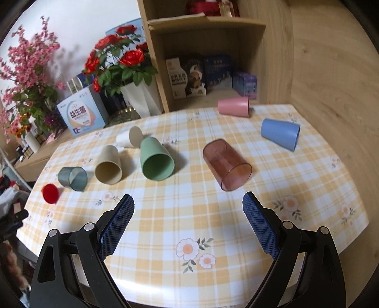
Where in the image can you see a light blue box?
(82, 115)

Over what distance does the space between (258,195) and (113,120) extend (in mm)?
749

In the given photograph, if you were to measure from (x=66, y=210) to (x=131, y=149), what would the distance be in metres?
0.28

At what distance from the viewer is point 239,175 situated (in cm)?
26.4

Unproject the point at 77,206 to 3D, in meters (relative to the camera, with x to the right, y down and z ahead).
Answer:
(-0.299, 0.132, 0.298)

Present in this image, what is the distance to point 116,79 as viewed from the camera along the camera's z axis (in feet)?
1.43

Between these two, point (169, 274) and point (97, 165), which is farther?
point (97, 165)

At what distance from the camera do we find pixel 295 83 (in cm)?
41.9

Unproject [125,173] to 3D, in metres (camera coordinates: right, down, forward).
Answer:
(-0.162, 0.043, 0.359)

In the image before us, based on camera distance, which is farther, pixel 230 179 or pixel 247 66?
pixel 247 66

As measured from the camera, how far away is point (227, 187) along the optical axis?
27.2 cm

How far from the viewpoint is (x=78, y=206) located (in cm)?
29.7

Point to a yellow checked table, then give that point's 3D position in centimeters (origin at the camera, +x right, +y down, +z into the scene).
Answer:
(180, 213), at (-1.3, 10.5, 26.2)

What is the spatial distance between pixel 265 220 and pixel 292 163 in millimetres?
306

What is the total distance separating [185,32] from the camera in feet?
1.89

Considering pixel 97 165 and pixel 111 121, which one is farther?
pixel 111 121

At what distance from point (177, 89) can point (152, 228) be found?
65.2cm

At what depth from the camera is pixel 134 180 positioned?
0.34 meters

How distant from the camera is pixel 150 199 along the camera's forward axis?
29.3 cm
